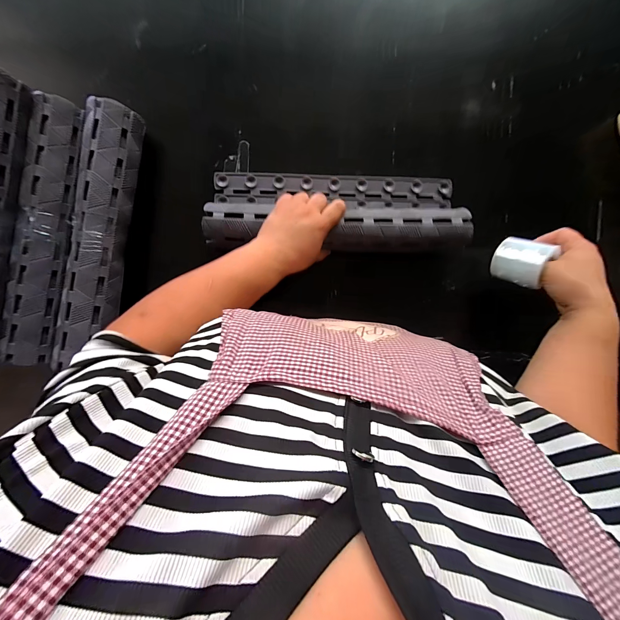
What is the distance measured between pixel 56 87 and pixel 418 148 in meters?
0.796

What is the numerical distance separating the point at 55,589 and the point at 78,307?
0.400 meters

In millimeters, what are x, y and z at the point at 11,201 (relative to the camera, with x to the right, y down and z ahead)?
(-426, -155, 408)

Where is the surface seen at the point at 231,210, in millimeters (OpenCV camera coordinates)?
(-115, -145, 418)

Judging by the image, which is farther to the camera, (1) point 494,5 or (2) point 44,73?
(2) point 44,73

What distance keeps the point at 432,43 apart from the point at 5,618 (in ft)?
2.515

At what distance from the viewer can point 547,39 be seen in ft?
1.629

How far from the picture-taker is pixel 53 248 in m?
0.439

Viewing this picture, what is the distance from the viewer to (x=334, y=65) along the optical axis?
0.493 metres

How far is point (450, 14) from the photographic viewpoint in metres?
0.493

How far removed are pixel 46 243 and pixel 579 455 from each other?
0.677 m

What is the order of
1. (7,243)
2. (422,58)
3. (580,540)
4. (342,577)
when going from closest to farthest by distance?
(342,577) < (580,540) < (7,243) < (422,58)

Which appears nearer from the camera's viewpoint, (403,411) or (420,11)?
(403,411)

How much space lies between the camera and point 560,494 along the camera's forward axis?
6.98 inches

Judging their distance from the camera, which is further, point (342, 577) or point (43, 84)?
point (43, 84)

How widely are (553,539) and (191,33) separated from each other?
0.772 meters

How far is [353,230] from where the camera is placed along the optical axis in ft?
1.372

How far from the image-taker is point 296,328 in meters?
0.267

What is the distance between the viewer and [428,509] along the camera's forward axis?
0.162 metres

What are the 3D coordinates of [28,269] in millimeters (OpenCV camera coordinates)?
(-415, -60, 422)

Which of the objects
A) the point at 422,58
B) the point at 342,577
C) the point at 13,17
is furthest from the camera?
the point at 13,17

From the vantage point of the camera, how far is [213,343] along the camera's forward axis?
25.4 cm

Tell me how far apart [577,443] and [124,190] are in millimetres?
606
